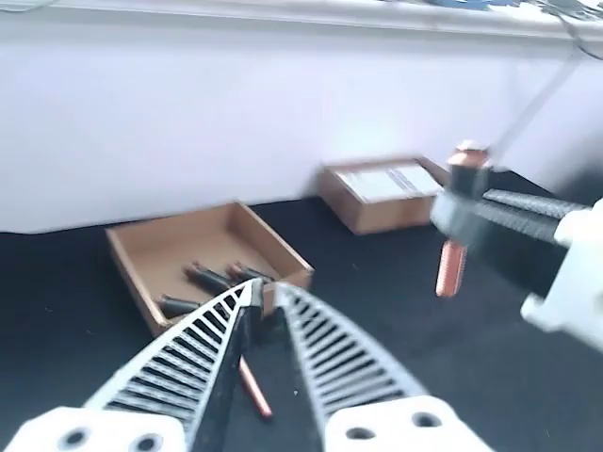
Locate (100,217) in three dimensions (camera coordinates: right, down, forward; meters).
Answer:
(-0.224, -0.003, 0.498)

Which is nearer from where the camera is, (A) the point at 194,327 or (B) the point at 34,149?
(A) the point at 194,327

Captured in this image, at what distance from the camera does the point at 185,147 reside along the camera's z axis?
1.630ft

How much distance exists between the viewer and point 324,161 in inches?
23.33

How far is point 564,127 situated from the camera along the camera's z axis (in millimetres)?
775

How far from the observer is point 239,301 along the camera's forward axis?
0.387ft

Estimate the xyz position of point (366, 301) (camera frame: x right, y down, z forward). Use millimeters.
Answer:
(76, 85, 443)

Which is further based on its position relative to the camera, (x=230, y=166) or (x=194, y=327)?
(x=230, y=166)

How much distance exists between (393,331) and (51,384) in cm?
29.5

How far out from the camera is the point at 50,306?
39.0cm

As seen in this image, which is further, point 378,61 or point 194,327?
point 378,61

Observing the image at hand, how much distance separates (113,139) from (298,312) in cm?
40.7

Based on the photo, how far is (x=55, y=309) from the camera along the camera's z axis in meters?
0.389

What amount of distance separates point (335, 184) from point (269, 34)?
19.7 centimetres

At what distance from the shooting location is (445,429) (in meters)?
0.073

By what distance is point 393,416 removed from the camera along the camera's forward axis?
76 mm

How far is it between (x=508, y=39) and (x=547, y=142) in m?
0.268
